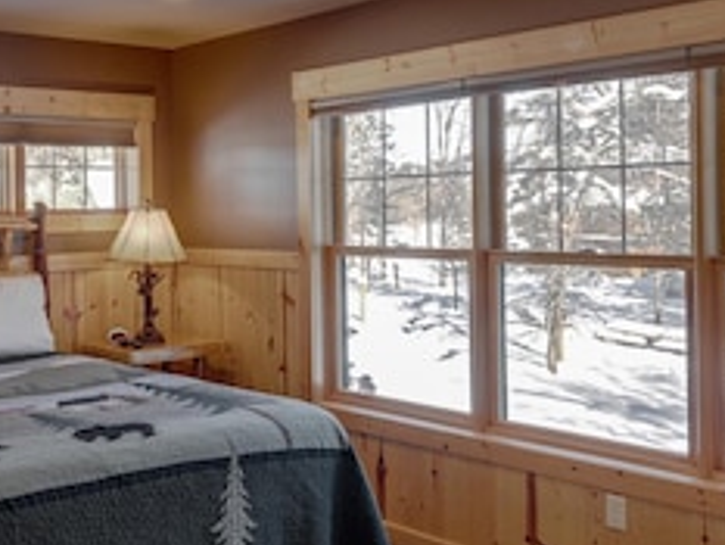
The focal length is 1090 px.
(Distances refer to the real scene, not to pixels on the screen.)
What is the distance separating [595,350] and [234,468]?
1494 millimetres

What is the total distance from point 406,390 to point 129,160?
193cm

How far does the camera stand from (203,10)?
15.3ft

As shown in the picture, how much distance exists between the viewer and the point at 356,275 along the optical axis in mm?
4826

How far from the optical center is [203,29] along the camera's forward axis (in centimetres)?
510

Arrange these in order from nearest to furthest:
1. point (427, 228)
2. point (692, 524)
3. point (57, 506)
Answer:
point (57, 506) → point (692, 524) → point (427, 228)

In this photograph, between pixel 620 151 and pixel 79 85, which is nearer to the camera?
pixel 620 151

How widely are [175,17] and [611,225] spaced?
6.92 feet

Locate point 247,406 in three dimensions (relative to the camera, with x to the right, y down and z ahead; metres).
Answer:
(-0.38, 0.44, 3.48)

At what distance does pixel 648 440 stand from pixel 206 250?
244cm

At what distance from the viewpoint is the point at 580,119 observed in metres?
3.98

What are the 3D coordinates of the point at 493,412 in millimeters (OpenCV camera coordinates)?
(486, 544, 4253)

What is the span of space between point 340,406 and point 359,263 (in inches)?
24.8

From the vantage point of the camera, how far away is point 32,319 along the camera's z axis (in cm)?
445

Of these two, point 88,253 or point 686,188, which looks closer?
point 686,188

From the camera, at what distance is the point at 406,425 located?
4.47 metres

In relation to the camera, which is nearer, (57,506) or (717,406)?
(57,506)

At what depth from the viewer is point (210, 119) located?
5.36 metres

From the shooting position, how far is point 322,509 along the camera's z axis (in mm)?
3374

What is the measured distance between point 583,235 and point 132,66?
2550 millimetres

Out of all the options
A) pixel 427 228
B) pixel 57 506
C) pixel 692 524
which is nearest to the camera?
pixel 57 506

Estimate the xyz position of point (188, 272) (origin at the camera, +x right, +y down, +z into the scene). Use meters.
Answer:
(-0.90, 0.00, 5.51)

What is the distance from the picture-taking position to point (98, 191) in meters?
5.36
